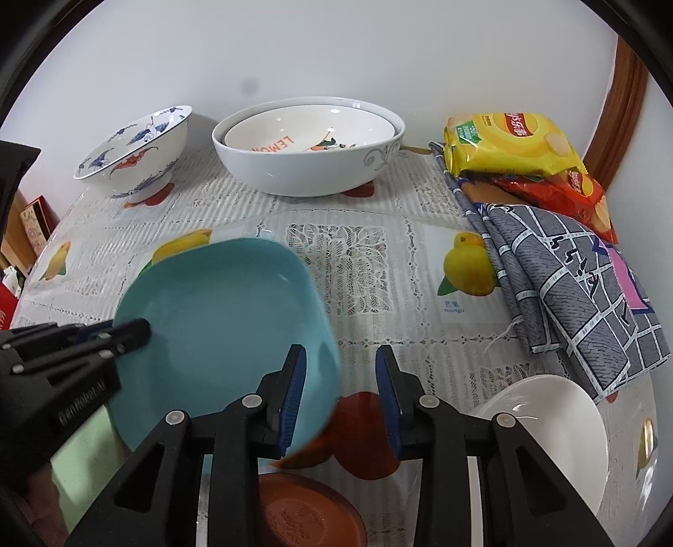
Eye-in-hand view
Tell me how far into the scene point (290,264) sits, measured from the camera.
174 millimetres.
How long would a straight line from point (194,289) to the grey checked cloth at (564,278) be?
260 millimetres.
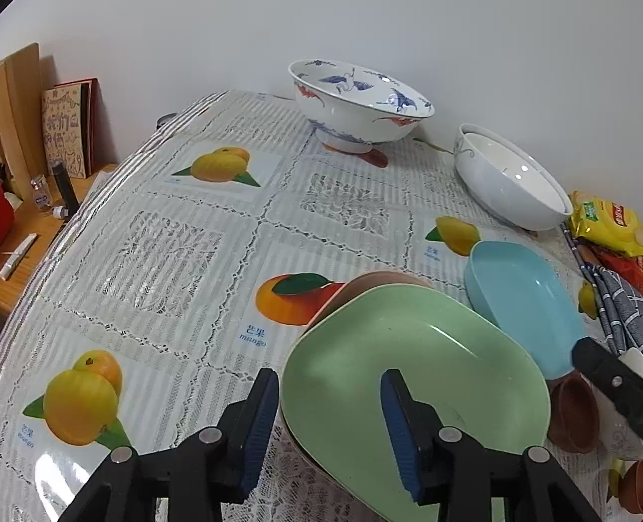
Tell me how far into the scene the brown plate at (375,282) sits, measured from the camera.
193 millimetres.
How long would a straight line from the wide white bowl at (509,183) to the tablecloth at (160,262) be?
343 millimetres.
